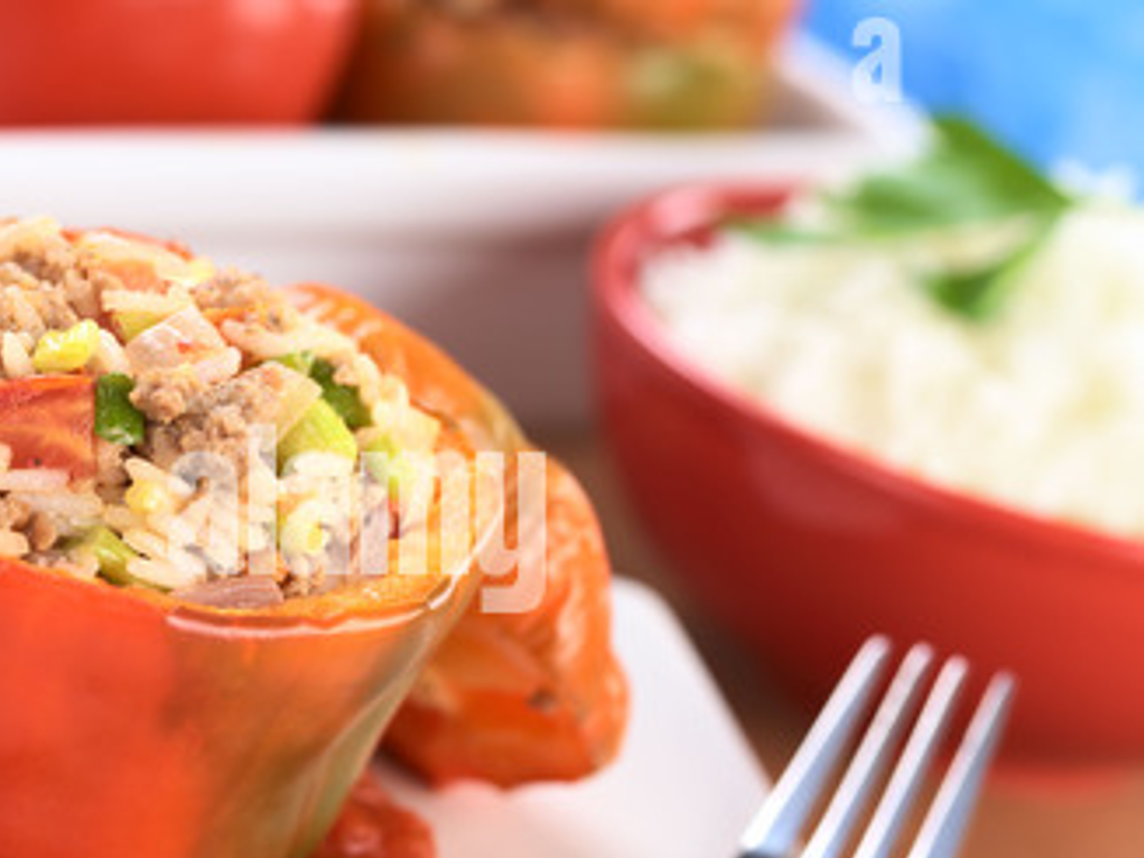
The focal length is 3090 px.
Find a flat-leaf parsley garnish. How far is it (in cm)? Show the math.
Location: (939, 208)
Opposite edges: (739, 225), (1072, 204)
Span in pixels = √((1072 − 739)² + (225 − 204)²) = 334 px
Actual span ≈ 5.3 cm
Distance = focal length × actual span ÷ span in pixels = 3090 × 5.3 ÷ 334 = 49.0 cm
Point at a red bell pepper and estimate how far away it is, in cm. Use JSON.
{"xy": [78, 677], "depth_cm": 31.0}
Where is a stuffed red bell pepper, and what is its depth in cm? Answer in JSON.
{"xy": [85, 558], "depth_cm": 30.8}
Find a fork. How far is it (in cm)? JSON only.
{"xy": [827, 856], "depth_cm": 37.4}
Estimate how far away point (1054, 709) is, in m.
0.436
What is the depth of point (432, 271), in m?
0.523
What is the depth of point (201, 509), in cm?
31.1
